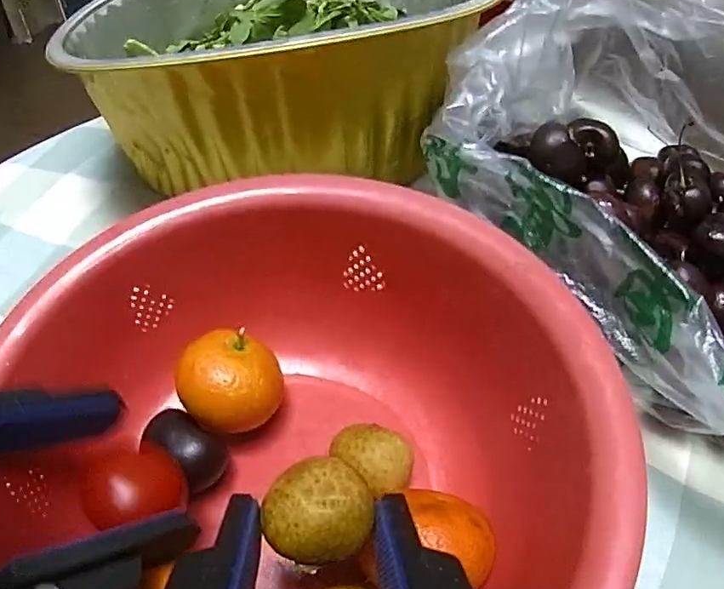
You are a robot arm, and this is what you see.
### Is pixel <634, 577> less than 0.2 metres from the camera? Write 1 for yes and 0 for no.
1

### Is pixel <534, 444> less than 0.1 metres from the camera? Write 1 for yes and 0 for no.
0

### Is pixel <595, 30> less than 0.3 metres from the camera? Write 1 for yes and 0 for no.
1

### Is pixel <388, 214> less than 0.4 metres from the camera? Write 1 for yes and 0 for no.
1

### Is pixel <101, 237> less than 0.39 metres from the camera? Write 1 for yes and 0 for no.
1

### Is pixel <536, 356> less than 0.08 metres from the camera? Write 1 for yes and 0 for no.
0

